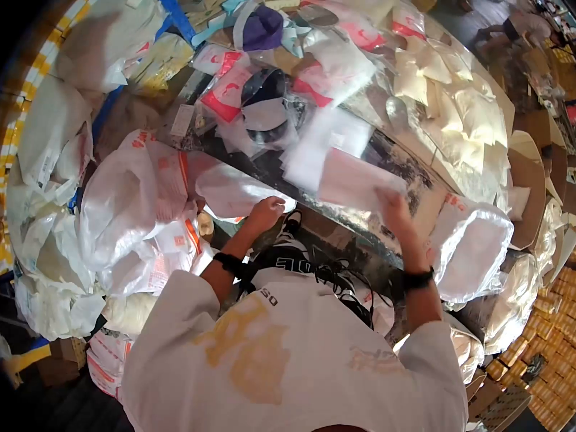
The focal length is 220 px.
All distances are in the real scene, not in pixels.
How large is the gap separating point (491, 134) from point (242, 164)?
3.435 ft

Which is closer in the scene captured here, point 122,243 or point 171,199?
point 122,243

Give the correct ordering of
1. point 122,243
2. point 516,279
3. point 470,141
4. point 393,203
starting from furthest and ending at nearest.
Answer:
1. point 516,279
2. point 470,141
3. point 122,243
4. point 393,203

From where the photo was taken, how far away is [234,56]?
678 mm

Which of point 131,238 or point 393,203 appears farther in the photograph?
point 131,238

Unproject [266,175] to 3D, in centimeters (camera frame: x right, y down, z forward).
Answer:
(-7.8, -14.1, 76.3)

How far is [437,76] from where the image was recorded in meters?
0.586

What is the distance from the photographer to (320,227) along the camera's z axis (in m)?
1.483

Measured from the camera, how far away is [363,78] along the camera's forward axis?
2.157 ft

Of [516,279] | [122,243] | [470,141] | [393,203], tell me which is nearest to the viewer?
[393,203]

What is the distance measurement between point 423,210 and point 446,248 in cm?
21.3

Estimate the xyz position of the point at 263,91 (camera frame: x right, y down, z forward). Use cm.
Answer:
(-9.2, -42.5, 67.5)

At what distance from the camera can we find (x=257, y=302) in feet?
1.043

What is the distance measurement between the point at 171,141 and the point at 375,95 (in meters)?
0.792

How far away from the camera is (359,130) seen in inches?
27.89

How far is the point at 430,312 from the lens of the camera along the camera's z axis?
1.170 ft

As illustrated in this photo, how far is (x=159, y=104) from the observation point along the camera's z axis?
741 millimetres

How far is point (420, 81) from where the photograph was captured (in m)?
0.622

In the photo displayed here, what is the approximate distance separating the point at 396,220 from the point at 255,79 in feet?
2.048

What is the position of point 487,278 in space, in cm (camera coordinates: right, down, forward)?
(70.0, 21.9, 52.2)

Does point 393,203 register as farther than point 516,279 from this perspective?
No

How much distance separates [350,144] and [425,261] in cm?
48.7

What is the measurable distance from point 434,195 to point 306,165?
53.5 centimetres
